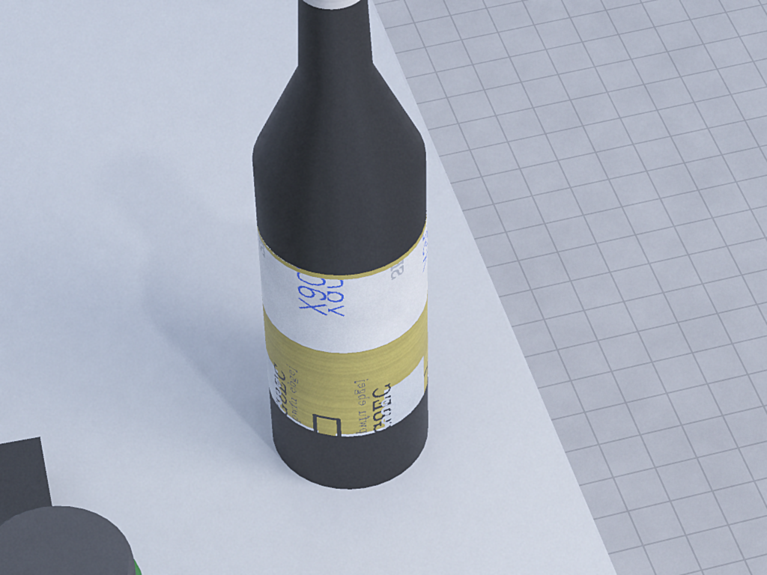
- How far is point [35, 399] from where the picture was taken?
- 1.33 meters
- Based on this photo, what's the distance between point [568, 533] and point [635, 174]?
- 1.18 meters
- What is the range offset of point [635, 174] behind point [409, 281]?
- 1.22 meters
